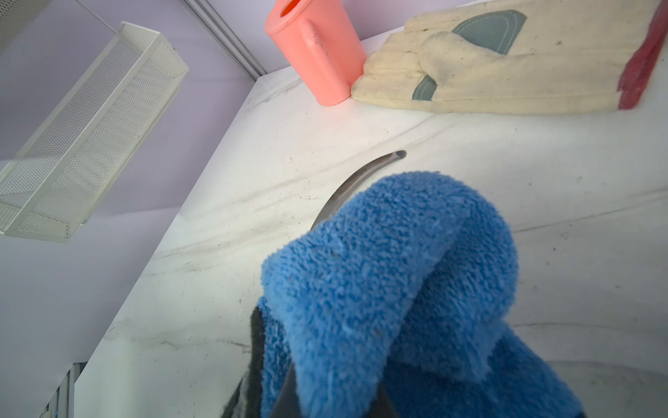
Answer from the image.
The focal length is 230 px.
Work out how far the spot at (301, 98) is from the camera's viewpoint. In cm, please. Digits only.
41.8
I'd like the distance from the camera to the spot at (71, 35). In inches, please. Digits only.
15.3
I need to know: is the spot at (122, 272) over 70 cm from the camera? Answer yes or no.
no
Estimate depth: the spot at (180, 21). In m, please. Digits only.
0.499
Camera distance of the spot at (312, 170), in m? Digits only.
0.308
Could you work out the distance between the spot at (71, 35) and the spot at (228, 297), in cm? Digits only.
49.2
